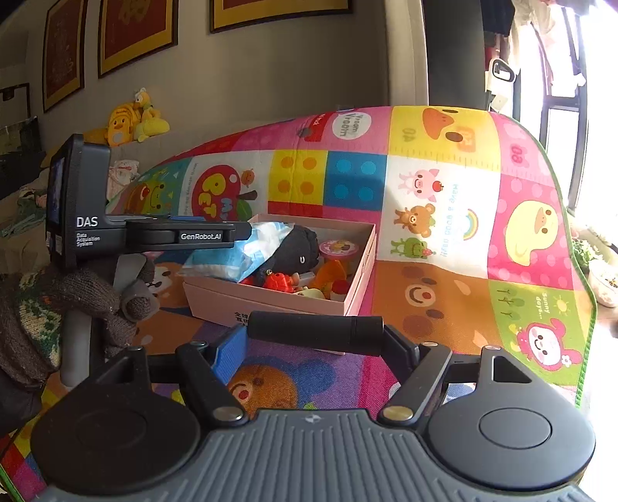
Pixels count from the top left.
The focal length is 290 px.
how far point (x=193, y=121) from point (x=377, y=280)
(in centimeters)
That's roughly 132.5 centimeters.

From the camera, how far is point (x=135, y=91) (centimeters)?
I'd say 121.2 centimeters.

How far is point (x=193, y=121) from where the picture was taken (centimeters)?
125.2 centimeters, roughly.

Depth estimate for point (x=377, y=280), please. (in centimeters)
It's roughly 40.6 centimeters from the lens.

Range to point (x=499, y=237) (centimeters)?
42.3 centimeters from the camera.

